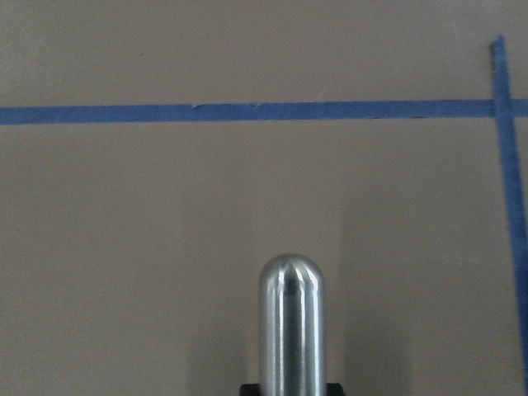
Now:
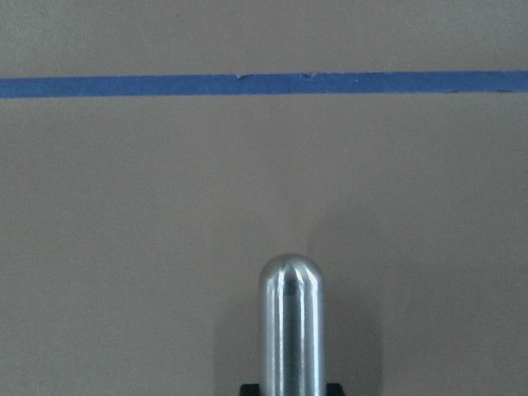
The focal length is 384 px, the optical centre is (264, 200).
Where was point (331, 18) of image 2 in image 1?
[272, 57]
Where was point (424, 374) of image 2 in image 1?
[353, 355]
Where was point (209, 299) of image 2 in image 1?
[171, 298]
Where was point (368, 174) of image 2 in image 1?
[305, 188]
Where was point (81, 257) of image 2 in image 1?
[57, 264]
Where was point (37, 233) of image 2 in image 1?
[18, 244]
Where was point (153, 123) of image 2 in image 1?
[121, 146]
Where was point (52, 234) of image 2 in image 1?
[31, 245]
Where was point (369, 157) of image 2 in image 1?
[305, 174]
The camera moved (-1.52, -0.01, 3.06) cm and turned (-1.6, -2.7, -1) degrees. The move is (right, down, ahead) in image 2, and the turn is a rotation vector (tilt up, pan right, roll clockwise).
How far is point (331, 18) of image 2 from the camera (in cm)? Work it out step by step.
In image 1: (272, 57)
Lens distortion: small
Corrected for the turn = (272, 57) rotated by (1.6, 2.7, 1) degrees = (293, 45)
Parallax in x = 293 - 331 = -38 px
Pixels from centre = 293 - 264 = 29 px
Depth = (focal length × move right - pixels from centre × move ahead) / parallax = (384 × (-1.52) - 29 × 3.06) / (-38) = (-583.68 - 88.74) / (-38) = -672.42 / (-38) = 17.7 cm
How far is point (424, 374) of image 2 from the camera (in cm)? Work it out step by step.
In image 1: (353, 355)
Lens distortion: small
Corrected for the turn = (353, 355) rotated by (1.6, 2.7, 1) degrees = (369, 346)
Parallax in x = 369 - 424 = -55 px
Pixels from centre = 369 - 264 = 105 px
Depth = (focal length × move right - pixels from centre × move ahead) / parallax = (384 × (-1.52) - 105 × 3.06) / (-55) = (-583.68 - 321.3) / (-55) = -904.98 / (-55) = 16.5 cm
